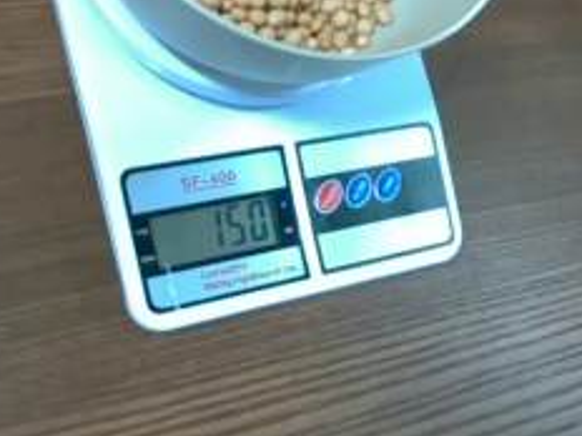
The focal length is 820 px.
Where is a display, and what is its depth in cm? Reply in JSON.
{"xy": [216, 231], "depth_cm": 31.6}
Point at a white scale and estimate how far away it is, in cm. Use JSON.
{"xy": [279, 191], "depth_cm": 32.8}
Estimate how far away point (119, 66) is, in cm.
30.7
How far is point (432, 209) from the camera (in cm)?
35.8
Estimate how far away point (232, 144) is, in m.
0.32
